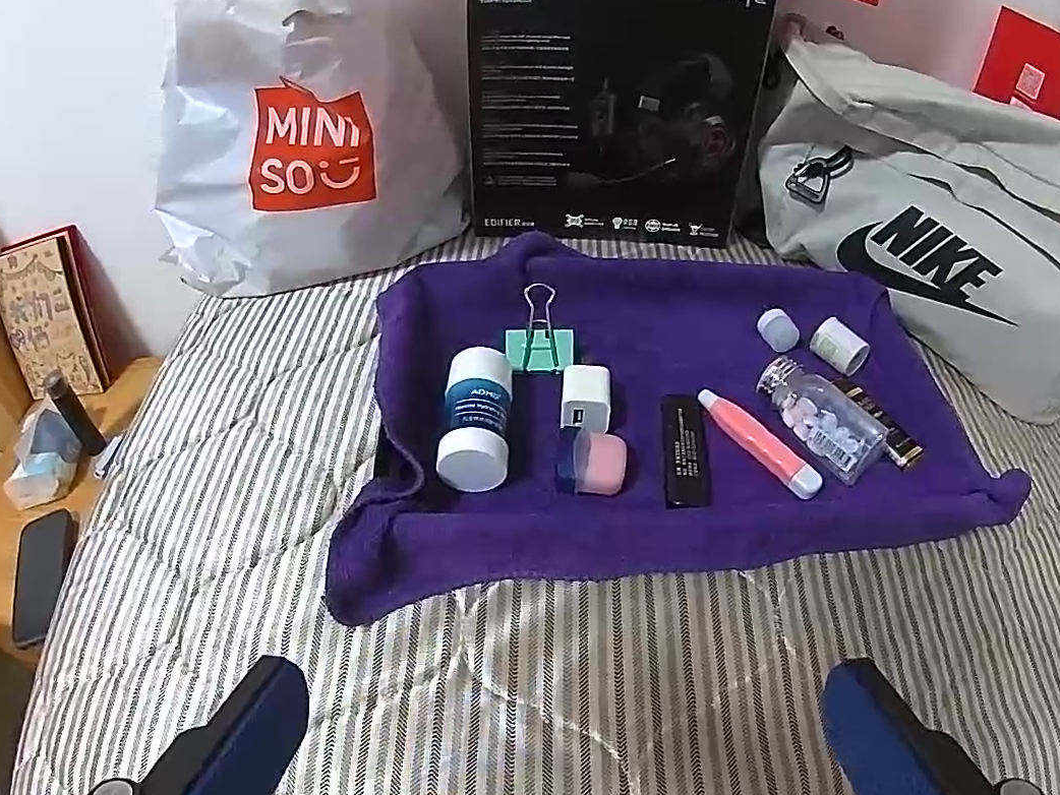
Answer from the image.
1. please estimate depth for the white charger block at (583, 382)
(Unit: cm) Roughly is fine.
~34cm.
2. the blue-labelled white bottle at (470, 461), width
(Unit: cm) Roughly is fine.
~3cm.
3. Estimate depth: the purple towel at (673, 327). (Unit: cm) Roughly is fine.
~41cm.
4. Need to know the nearer one: the blue-labelled white bottle at (470, 461) or the teal binder clip at (537, 346).
The blue-labelled white bottle.
